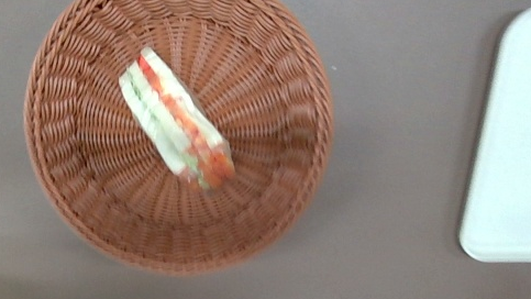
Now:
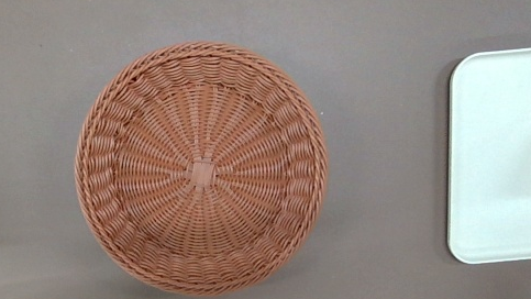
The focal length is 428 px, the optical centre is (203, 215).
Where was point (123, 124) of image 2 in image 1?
[88, 63]
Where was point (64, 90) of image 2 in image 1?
[16, 12]
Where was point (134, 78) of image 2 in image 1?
[100, 5]
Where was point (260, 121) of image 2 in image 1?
[256, 72]
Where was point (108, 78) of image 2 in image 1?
[69, 1]
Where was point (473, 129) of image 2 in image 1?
[516, 103]
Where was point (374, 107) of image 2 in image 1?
[399, 65]
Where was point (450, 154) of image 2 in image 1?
[481, 132]
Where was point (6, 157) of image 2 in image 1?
out of view
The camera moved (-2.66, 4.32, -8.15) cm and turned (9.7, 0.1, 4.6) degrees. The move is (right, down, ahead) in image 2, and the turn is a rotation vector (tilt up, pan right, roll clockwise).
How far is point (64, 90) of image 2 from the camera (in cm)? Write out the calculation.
Match in image 1: (16, 12)
Lens distortion: small
Corrected for the turn = (16, 12) rotated by (-9.7, -0.1, -4.6) degrees = (14, 109)
Disparity in x = 14 - 64 = -50 px
Pixels from centre = 14 - 203 = -189 px
Depth = (focal length × move right - pixels from centre × move ahead) / disparity = (428 × (-2.66) - (-189) × (-8.15)) / (-50) = (-1138.48 - 1540.35) / (-50) = -2678.83 / (-50) = 53.6 cm
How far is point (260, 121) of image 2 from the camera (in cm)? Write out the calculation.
Match in image 1: (256, 72)
Lens distortion: small
Corrected for the turn = (256, 72) rotated by (-9.7, -0.1, -4.6) degrees = (245, 145)
Disparity in y = 145 - 121 = 24 px
Pixels from centre = 145 - 215 = -70 px
Depth = (focal length × move down - pixels from centre × move ahead) / disparity = (428 × 4.32 - (-70) × (-8.15)) / 24 = (1848.96 - 570.5) / 24 = 1278.46 / 24 = 53.3 cm
